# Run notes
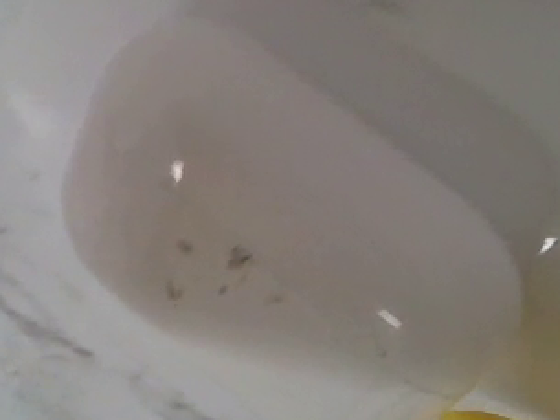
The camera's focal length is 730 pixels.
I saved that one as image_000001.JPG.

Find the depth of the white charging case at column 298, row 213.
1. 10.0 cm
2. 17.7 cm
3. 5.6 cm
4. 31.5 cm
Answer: 1.
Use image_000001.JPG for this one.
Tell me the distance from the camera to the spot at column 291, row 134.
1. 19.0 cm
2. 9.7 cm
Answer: 2.
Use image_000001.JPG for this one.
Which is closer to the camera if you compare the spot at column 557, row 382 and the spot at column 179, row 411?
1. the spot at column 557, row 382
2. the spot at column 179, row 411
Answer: 1.
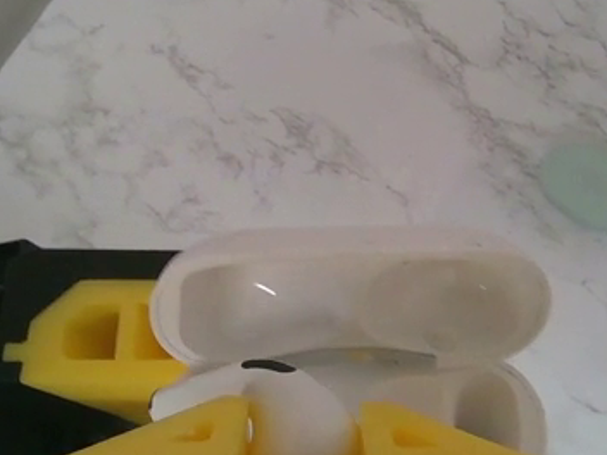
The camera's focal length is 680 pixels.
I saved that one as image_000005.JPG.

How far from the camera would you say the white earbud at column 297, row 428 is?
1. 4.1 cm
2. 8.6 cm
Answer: 2.
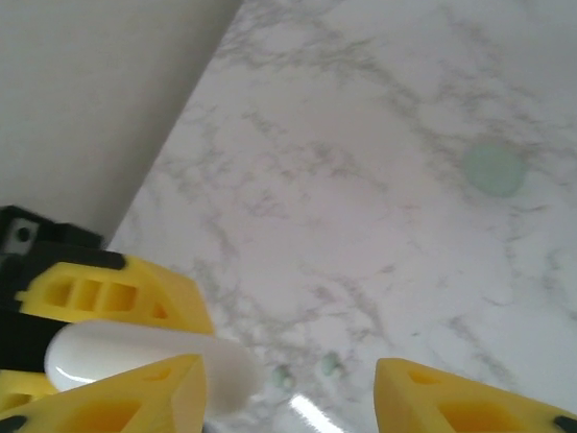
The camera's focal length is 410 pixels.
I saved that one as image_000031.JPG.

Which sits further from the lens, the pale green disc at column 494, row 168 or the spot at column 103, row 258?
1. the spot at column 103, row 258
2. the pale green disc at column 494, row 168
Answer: 2.
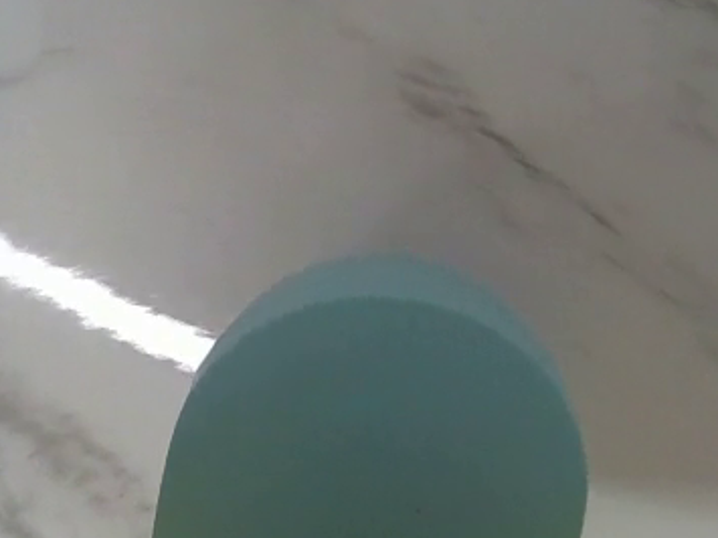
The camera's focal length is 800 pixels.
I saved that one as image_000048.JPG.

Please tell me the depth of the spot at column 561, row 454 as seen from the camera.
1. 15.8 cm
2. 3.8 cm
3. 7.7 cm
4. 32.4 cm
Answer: 3.
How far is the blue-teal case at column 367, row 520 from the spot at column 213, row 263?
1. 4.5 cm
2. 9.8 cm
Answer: 1.
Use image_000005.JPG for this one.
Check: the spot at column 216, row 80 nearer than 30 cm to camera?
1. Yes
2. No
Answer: 2.
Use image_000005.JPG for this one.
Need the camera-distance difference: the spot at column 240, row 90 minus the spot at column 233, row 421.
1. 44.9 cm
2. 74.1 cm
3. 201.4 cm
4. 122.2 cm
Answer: 1.
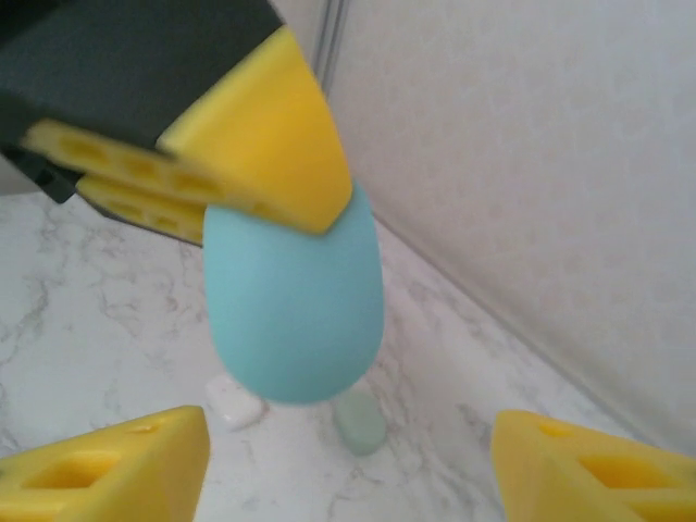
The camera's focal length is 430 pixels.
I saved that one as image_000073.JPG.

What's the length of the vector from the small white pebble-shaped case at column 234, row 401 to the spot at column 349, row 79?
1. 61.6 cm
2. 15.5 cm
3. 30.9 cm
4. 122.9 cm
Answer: 1.
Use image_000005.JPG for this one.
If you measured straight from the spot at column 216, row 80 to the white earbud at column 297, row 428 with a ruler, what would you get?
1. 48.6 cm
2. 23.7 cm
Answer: 1.
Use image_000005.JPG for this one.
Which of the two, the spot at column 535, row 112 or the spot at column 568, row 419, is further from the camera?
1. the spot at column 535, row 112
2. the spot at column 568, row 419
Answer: 1.
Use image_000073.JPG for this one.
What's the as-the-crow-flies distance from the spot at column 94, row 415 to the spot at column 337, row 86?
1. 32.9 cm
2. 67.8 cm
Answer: 2.
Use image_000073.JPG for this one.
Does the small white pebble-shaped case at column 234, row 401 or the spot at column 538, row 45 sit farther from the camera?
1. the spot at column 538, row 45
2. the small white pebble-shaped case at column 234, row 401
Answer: 1.
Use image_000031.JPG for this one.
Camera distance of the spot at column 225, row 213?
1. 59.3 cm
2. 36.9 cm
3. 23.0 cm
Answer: 1.
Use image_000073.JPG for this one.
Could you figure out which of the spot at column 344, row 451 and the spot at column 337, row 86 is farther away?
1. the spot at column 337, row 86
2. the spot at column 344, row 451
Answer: 1.
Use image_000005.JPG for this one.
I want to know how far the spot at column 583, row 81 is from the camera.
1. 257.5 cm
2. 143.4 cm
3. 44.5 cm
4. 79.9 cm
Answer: 3.
